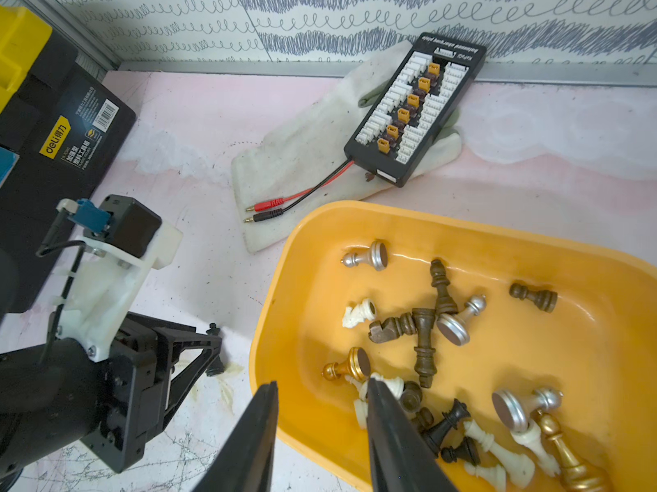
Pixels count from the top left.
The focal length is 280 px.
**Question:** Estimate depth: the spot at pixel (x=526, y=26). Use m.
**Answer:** 0.259 m

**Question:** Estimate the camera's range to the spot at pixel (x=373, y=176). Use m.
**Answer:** 0.279 m

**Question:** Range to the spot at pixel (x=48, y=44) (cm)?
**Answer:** 30.9 cm

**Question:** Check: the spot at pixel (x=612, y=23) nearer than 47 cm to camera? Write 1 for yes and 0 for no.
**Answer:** 1

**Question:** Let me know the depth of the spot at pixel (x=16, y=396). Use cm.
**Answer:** 13.0 cm

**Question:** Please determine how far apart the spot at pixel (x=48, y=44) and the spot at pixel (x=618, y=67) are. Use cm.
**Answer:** 60.6 cm

